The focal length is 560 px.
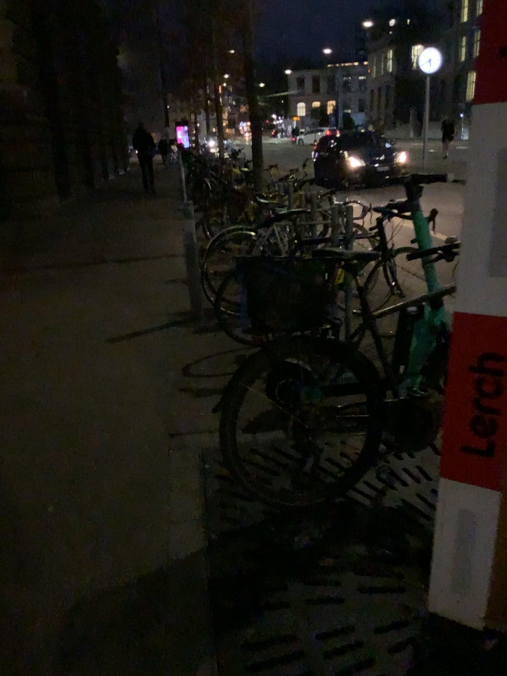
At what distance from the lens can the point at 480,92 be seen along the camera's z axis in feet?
4.22

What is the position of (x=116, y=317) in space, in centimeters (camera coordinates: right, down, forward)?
(-113, -11, 462)

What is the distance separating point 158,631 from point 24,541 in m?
0.69

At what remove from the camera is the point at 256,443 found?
2609 mm

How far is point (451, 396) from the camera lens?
155 cm

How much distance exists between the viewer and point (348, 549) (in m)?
2.05

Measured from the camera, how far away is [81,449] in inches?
107

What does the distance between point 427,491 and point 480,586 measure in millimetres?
707

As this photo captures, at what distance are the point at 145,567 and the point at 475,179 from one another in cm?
163

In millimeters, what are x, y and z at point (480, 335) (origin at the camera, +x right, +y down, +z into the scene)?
(589, 12, 1443)

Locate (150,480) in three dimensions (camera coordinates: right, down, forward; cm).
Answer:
(-45, 66, 247)

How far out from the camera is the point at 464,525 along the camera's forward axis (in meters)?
1.64

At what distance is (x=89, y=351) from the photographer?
3959 mm

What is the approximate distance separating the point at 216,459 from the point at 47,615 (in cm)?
102

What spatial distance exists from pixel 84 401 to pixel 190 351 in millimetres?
921

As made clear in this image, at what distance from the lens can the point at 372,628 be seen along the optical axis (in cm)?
172

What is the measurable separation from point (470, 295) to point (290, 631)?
3.74 ft

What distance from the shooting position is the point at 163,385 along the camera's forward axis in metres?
3.37
